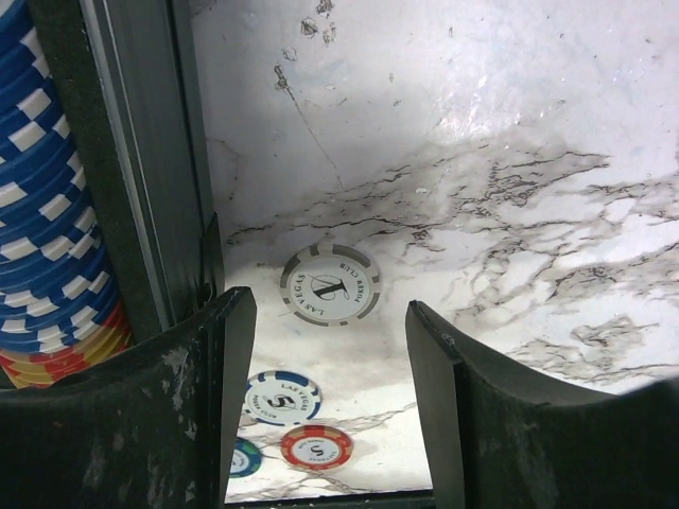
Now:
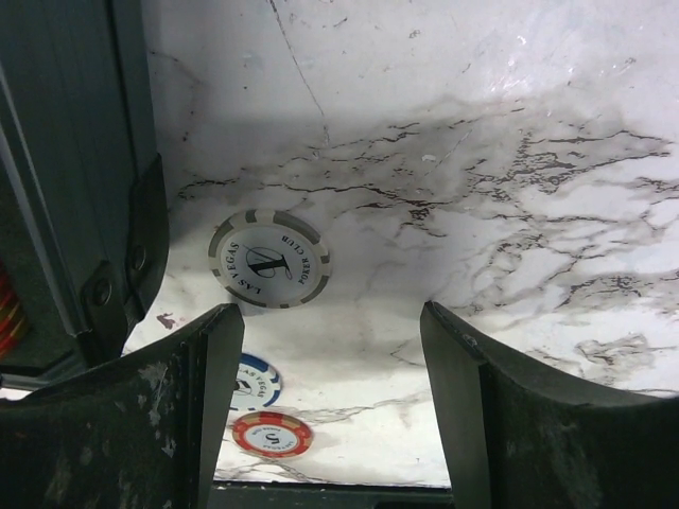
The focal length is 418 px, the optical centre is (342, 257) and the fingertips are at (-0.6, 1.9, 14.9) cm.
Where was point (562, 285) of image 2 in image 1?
[548, 280]
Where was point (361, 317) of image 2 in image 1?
[383, 327]
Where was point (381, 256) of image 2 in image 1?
[394, 272]
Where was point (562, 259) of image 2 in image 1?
[543, 258]
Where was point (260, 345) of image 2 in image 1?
[299, 362]
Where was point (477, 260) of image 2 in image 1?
[473, 267]
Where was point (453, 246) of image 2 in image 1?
[451, 258]
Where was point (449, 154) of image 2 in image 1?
[436, 186]
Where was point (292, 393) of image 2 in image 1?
[331, 405]
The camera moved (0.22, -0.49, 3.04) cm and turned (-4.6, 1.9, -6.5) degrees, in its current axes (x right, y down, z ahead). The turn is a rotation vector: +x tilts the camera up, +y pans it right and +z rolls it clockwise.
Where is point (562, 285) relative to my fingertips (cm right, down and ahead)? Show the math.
Same point in image 1: (548, 280)
Lens distortion: small
With the camera's turn undone = (548, 280) rotated by (4.6, -1.9, 6.5) degrees = (528, 268)
Disparity in x = 528 − 562 = -34 px
Pixels from centre = 528 − 342 = 186 px
Depth = (focal length × move right − pixels from centre × move ahead) ÷ disparity = (418 × 0.22 − 186 × 3.04) ÷ (-34) = (91.96 − 565.44) ÷ (-34) = -473.48 ÷ (-34) = 13.9 cm
Right of the camera = (x − centre x) × depth ÷ focal length = (562 − 342) × 13.9 ÷ 418 = 7.3 cm
Down from the camera = (y − centre y) × depth ÷ focal length = (285 − 257) × 13.9 ÷ 418 = 0.9 cm
Offset = (right, down, depth) − fingertips = (7.3, 0.9, 13.9) − (-0.6, 1.9, 14.9) = (7.9, -1.0, -1.0) cm
Between the fingers? no
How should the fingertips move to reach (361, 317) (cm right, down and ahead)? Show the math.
Same point in image 1: (383, 327)
Lens distortion: small
With the camera's turn undone = (383, 327) rotated by (4.6, -1.9, 6.5) degrees = (363, 296)
Disparity in y = 296 − 317 = -21 px
Pixels from centre = 296 − 257 = 39 px
Depth = (focal length × move down − pixels from centre × move ahead) ÷ disparity = (418 × (-0.49) − 39 × 3.04) ÷ (-21) = (-204.82 − 118.56) ÷ (-21) = -323.38 ÷ (-21) = 15.4 cm
Right of the camera = (x − centre x) × depth ÷ focal length = (361 − 342) × 15.4 ÷ 418 = 0.7 cm
Down from the camera = (y − centre y) × depth ÷ focal length = (317 − 257) × 15.4 ÷ 418 = 2.2 cm
Offset = (right, down, depth) − fingertips = (0.7, 2.2, 15.4) − (-0.6, 1.9, 14.9) = (1.3, 0.3, 0.5) cm
Between the fingers? yes
